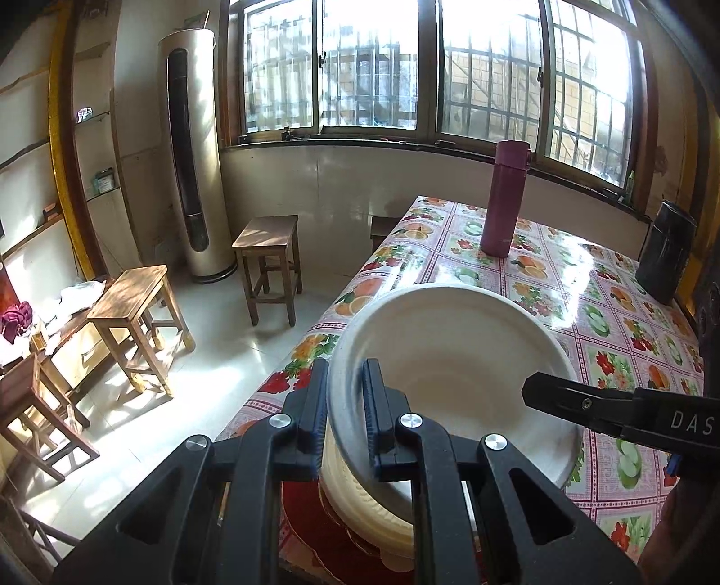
the spot at <317, 133> depth ... 56.9 in
the spot at <547, 129> distance to camera ... 36.5 in
the spot at <228, 407> camera depth ... 40.2 in
estimated 3D distance, the spot at <318, 232> to the spot at <399, 116> ... 34.3 in
dist the spot at <317, 133> to the spot at <239, 245> ... 33.1 in
